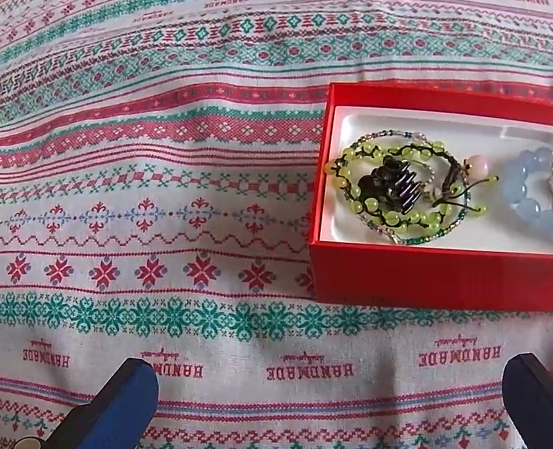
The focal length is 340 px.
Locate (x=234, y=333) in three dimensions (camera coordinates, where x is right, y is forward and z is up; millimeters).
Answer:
(-22, 199, -55)

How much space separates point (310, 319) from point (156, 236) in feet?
0.320

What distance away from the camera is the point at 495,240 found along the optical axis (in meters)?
0.166

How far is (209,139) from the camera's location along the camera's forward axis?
25.5 cm

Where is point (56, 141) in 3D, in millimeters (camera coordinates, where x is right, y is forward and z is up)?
(-170, 272, 63)

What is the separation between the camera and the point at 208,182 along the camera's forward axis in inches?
9.37

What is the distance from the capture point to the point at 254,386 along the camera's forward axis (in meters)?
0.183

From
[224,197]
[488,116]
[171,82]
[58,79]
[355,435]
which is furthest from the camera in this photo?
[58,79]

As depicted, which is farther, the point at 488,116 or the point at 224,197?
the point at 224,197

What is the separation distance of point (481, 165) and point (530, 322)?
86 mm

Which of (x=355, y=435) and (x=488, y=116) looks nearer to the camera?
(x=355, y=435)

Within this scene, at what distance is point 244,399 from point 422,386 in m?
0.085

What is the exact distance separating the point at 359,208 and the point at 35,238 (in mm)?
205

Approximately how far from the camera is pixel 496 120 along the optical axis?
192 mm

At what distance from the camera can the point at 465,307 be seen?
18.0 cm

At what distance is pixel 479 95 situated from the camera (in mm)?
186

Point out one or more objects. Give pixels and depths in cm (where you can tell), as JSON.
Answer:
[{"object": "green bead bracelet", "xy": [360, 190]}, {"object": "pale blue bead bracelet", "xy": [525, 207]}, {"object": "red box", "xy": [492, 280], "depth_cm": 15.4}]

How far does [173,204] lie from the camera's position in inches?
8.97
